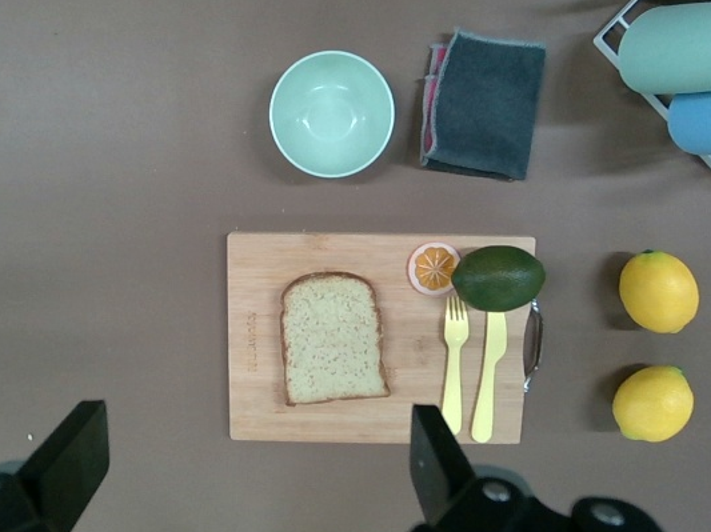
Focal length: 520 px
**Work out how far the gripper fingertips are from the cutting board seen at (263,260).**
39.9 cm

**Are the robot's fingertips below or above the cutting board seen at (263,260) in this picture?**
below

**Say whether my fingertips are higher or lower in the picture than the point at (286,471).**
higher

